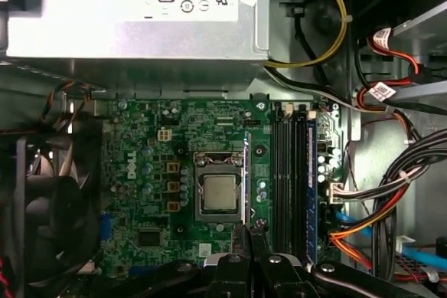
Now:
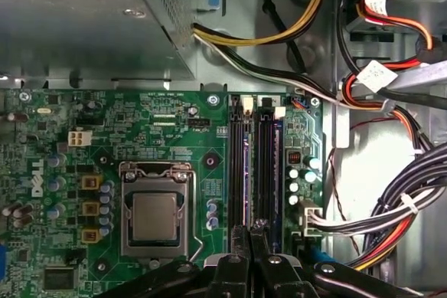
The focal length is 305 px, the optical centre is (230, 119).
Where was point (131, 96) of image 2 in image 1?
[200, 104]
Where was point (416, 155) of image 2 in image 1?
[409, 144]
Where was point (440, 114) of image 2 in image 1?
[426, 116]
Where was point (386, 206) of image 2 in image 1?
[389, 179]
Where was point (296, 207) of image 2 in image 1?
[323, 184]
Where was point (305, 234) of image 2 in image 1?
[331, 202]
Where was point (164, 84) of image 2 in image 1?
[223, 94]
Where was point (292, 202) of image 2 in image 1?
[320, 180]
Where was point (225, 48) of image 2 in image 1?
[270, 68]
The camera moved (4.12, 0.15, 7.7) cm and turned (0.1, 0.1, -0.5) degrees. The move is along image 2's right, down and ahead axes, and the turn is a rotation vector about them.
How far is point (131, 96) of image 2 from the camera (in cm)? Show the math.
In image 1: (200, 104)
Lens distortion: small
With the camera's turn undone = (200, 104) rotated by (-0.1, -0.1, 0.5) degrees = (200, 104)
Parallax in x = 200 - 131 = 69 px
Pixels from centre = 200 - 230 = -30 px
Depth = (focal length · move right - pixels from centre · move ahead) / parallax = (305 · 4.12 - (-30) · 7.7) / 69 = (1256.6 - (-231)) / 69 = 1487.6 / 69 = 21.6 cm
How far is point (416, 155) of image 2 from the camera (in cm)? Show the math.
In image 1: (409, 144)
Lens distortion: small
With the camera's turn undone = (409, 144) rotated by (-0.1, -0.1, 0.5) degrees = (408, 146)
Parallax in y = 146 - 155 = -9 px, too small to triangulate
Depth ≈ 17.9 cm
